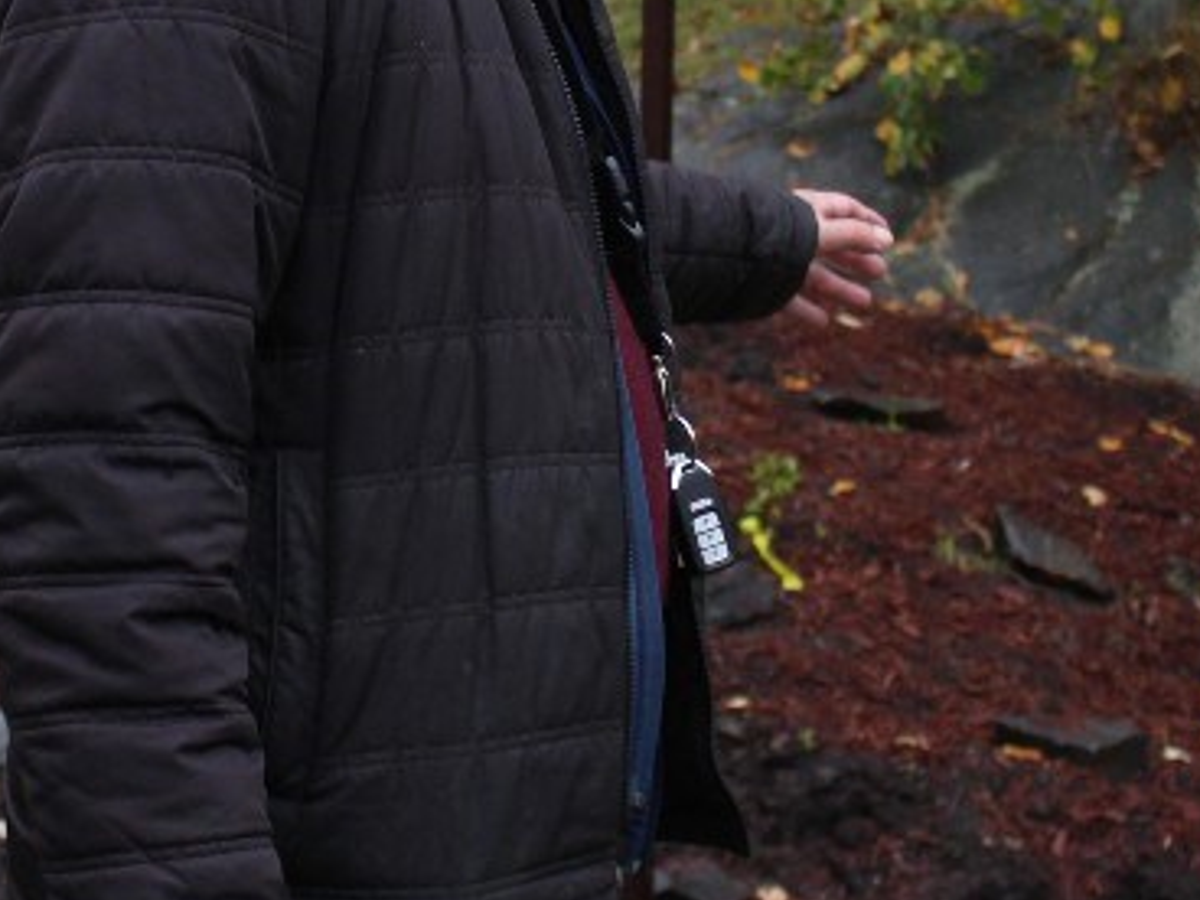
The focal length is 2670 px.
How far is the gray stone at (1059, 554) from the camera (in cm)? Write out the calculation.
Edge pixels: (991, 525), (1113, 592)
Real size ≈ 33.8 cm
Size in the image = sqrt((1113 - 991)^2 + (592 - 525)^2) = 139 px
Depth = focal length * real size / size in the image = 2670 * 33.8 / 139 = 649.3 cm
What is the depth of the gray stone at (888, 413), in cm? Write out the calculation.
Edge pixels: (808, 399), (951, 421)
Real size ≈ 40.4 cm
Size in the image = sqrt((951 - 808)^2 + (421 - 399)^2) = 145 px
Depth = focal length * real size / size in the image = 2670 * 40.4 / 145 = 743.9 cm
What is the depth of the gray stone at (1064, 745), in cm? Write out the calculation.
Edge pixels: (992, 729), (1152, 752)
Real size ≈ 33.4 cm
Size in the image = sqrt((1152 - 992)^2 + (752 - 729)^2) = 162 px
Depth = focal length * real size / size in the image = 2670 * 33.4 / 162 = 550.5 cm
